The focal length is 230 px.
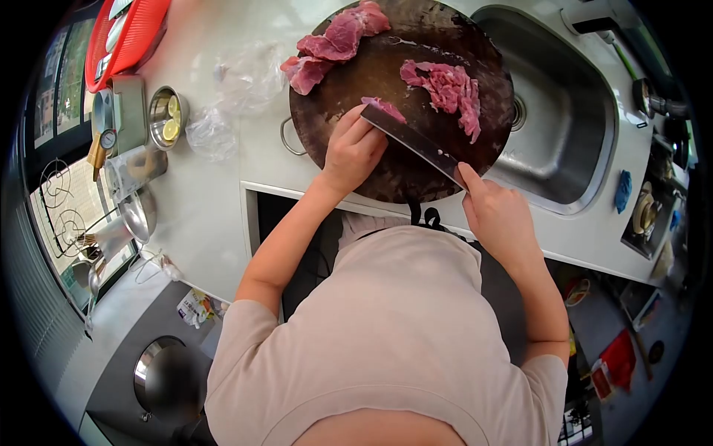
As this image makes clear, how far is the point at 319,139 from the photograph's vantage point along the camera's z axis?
328mm

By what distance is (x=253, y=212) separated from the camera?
481mm

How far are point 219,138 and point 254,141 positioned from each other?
0.240 ft

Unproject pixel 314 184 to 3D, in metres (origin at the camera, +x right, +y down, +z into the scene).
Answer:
(-0.062, -0.054, 0.325)

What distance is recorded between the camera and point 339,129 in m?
0.27

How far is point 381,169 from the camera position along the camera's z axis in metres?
0.34

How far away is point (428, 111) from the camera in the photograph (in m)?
0.28

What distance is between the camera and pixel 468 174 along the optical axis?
24.2 centimetres

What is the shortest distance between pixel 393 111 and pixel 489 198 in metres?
0.17

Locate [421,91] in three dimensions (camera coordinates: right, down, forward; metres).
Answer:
(0.089, -0.180, 0.269)

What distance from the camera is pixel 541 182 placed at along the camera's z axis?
0.46m

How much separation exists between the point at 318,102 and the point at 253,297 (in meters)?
0.30

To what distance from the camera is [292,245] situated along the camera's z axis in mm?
326

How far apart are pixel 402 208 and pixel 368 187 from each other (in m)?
0.08

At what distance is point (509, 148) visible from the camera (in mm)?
495

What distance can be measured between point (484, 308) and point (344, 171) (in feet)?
0.78

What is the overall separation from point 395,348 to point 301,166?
13.26 inches

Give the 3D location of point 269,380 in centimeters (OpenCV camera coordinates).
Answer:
(-7.5, 13.4, 14.8)
